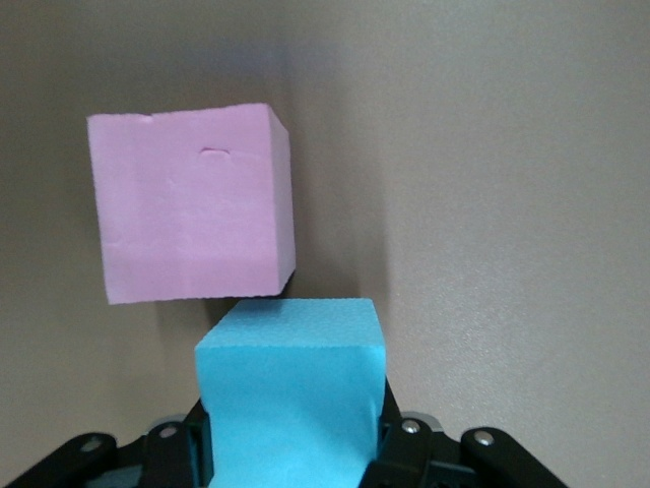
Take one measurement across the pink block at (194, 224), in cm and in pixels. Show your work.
True span ≈ 6.1 cm
Endpoints: (186, 111), (200, 298)
Span in pixels = √((200 − 186)² + (298 − 111)²) = 188 px
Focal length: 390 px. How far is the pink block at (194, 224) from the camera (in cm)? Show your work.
Distance = focal length × true span ÷ span in pixels = 390 × 6.1 ÷ 188 = 12.7 cm
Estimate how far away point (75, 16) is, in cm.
18.3
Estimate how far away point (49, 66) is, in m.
0.186
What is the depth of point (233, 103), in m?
0.182
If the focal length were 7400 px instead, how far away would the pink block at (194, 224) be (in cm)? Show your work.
Distance = focal length × true span ÷ span in pixels = 7400 × 6.1 ÷ 188 = 240.1 cm
